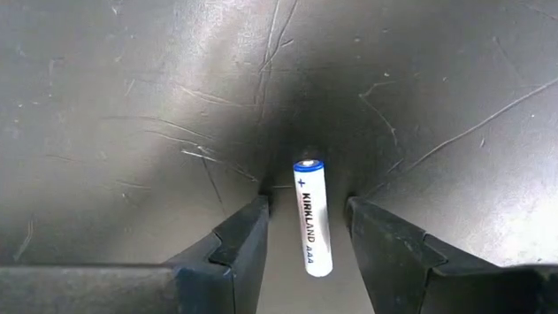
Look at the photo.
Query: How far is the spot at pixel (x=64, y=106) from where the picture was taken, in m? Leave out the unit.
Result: 0.098
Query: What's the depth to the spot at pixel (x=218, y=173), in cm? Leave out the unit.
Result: 10.3
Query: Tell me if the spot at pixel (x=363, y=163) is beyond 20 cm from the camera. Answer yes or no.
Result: No
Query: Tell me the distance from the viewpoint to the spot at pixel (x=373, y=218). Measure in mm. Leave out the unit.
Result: 83
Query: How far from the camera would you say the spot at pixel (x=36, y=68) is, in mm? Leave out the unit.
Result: 95
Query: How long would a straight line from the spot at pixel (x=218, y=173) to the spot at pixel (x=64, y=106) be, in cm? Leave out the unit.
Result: 5.7
